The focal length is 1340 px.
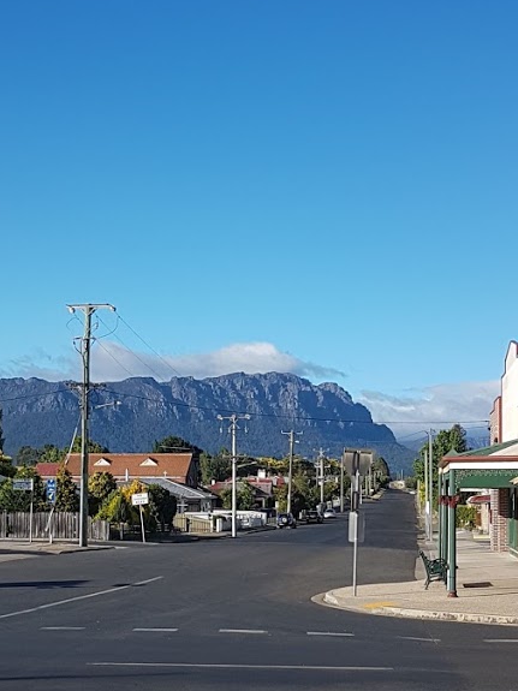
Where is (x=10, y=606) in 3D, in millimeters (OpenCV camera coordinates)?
(-4860, 5104, 25793)

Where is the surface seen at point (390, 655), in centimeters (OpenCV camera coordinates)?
(174, 414, 1776)

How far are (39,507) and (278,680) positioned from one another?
196ft

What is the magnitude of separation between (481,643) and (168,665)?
547 centimetres

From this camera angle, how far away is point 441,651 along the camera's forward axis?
18.3m

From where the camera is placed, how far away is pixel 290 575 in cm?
3654

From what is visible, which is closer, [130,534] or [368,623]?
[368,623]

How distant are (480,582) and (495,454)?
14.1ft

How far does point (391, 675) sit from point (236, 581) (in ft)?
61.0

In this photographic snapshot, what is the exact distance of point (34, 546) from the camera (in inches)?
2270

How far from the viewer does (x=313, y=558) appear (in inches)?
1829

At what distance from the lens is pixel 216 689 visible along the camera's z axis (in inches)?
558

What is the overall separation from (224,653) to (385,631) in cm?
443

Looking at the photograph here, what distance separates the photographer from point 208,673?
50.8ft

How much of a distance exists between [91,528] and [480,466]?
42012mm

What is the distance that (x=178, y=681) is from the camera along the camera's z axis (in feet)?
48.3

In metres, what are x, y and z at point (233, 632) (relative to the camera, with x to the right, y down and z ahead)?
(-0.39, 4.48, 20.65)

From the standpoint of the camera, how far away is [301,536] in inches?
2936

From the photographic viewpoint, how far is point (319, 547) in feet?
185
